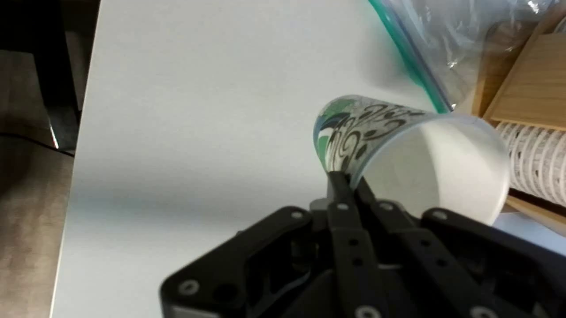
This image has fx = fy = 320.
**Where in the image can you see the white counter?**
(199, 133)

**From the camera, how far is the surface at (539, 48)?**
about 0.317 m

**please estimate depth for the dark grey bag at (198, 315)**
The camera can't see the dark grey bag from here.

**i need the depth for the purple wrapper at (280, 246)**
I don't see the purple wrapper anywhere in the frame.

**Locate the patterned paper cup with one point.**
(371, 128)

